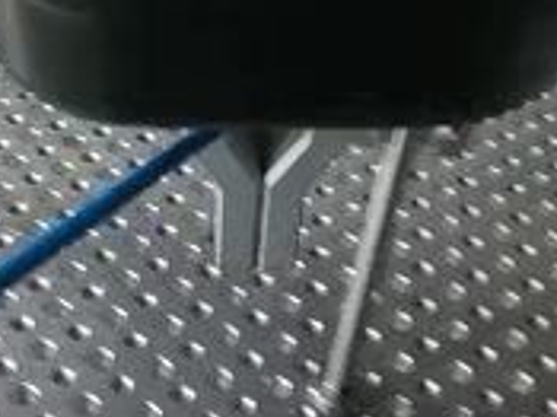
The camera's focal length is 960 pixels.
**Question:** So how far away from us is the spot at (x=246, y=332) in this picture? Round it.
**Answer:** about 34 centimeters

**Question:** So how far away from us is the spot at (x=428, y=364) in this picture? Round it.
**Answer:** about 34 centimeters

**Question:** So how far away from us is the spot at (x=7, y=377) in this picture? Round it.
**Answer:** about 31 centimeters

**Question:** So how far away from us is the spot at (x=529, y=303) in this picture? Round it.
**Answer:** about 37 centimeters

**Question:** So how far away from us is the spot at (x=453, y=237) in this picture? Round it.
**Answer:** about 39 centimeters

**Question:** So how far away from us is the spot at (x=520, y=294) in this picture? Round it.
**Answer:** about 37 centimeters

